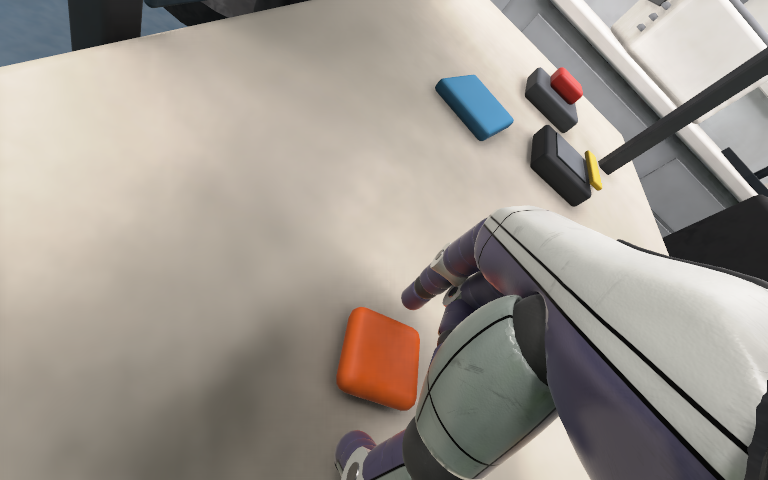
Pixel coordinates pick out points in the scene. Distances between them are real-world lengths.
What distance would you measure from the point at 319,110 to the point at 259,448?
22.8cm

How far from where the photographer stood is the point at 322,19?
0.351m

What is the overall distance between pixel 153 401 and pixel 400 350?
108 millimetres

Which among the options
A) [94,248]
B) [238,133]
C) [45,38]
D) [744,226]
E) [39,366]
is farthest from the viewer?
[45,38]

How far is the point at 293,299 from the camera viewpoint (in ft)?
0.582

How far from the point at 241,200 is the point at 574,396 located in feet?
0.585

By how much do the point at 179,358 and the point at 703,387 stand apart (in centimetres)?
15.7

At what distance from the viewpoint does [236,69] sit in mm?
242

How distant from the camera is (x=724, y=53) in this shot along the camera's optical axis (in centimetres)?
140.9

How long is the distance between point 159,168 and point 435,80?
35.9 centimetres

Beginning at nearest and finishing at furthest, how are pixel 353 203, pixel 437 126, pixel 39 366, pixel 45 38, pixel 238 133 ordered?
pixel 39 366, pixel 238 133, pixel 353 203, pixel 437 126, pixel 45 38

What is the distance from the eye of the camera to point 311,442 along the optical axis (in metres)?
0.148

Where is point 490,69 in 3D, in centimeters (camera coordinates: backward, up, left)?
(-60.6, 30.0, -18.7)

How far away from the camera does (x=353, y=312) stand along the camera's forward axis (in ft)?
0.599

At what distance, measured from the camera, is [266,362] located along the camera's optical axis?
0.507ft

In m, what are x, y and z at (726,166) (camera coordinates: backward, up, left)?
(-1.501, 0.320, -1.493)

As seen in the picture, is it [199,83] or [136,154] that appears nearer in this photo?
[136,154]

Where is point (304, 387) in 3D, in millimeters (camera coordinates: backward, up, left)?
(-158, -68, 37)

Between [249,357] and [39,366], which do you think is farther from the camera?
[249,357]

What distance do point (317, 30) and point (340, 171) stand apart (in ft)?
0.587

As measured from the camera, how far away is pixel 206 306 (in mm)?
153

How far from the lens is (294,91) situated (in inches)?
10.45

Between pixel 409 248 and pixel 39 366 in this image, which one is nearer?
pixel 39 366
